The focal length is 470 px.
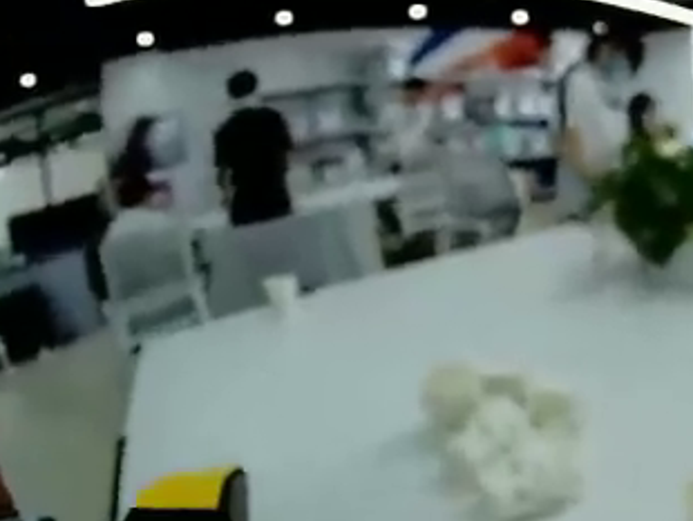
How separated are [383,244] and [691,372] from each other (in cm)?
274.7

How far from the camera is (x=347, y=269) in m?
1.480

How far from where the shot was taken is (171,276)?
86.66 inches

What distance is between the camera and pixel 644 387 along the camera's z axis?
0.515m

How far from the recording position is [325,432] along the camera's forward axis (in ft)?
1.993

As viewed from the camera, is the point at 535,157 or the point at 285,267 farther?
the point at 535,157

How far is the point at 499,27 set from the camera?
5.719 m

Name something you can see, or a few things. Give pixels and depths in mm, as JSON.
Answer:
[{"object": "white table", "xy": [347, 392], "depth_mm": 701}]

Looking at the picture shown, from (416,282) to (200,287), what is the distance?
141.5 centimetres

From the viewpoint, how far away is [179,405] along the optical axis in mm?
754

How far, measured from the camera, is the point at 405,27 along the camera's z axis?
537.2cm

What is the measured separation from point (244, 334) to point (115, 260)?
4.600 feet

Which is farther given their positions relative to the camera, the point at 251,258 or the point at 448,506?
the point at 251,258

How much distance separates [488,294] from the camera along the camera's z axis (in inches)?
38.46

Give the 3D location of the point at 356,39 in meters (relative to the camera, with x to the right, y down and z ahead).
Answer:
(-0.028, -2.575, 5.229)

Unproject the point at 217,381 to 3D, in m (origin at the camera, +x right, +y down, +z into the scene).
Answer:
(-0.241, 0.207, 0.819)

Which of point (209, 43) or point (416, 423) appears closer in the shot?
point (416, 423)

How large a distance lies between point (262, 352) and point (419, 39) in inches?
215.28
